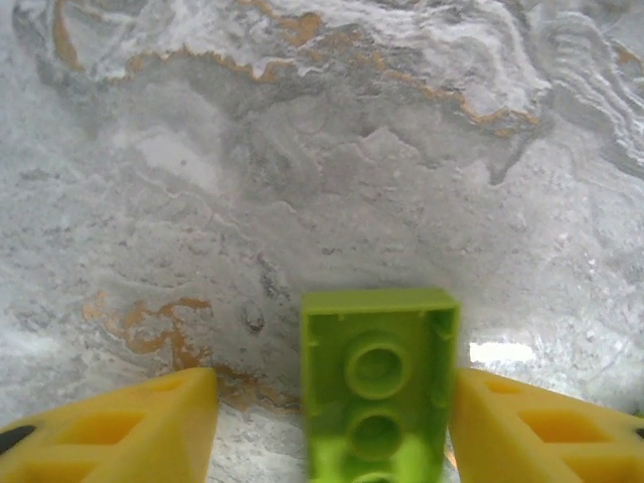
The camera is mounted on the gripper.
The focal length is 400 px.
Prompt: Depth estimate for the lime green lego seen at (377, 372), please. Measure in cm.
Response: The depth is 8.5 cm.

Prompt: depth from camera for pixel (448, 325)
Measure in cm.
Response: 8.1 cm or so.

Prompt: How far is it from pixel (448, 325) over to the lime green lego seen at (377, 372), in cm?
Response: Estimated: 1.8 cm.

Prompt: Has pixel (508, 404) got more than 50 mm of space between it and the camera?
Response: Yes

